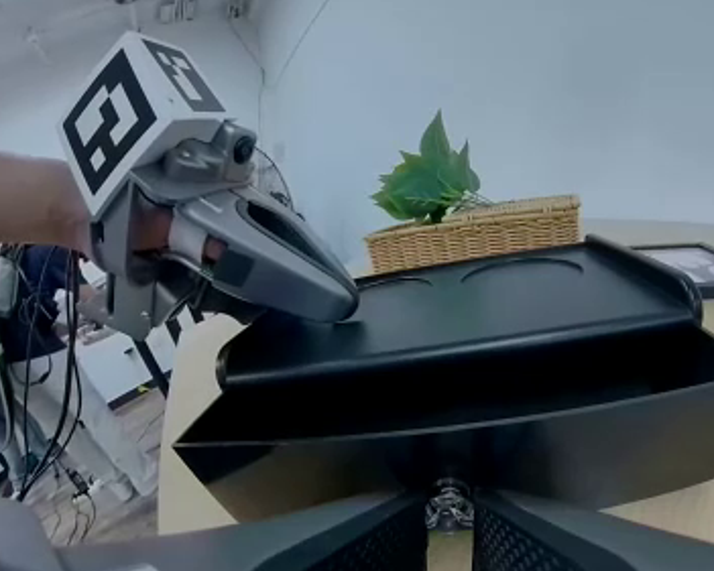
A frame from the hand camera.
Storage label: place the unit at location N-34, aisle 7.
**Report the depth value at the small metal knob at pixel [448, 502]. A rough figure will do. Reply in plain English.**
The depth is 88 millimeters.

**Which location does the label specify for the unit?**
N-34

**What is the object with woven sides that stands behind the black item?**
A wicker basket.

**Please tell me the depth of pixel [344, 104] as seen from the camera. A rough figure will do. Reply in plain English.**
The camera is 1681 millimeters from pixel [344, 104].

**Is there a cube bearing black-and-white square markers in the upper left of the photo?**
Yes.

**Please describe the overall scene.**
A black box-like unit with an open drawer rests on a pale table, with green leaves and a woven basket behind it. A hand-held grey gripper carrying a patterned cube reaches in from the left, while the jaws of another gripper appear at the bottom. A person and a number of cables can be seen in the background on the left.

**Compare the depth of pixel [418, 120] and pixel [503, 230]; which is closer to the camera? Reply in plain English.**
Pretty sure it's pixel [503, 230].

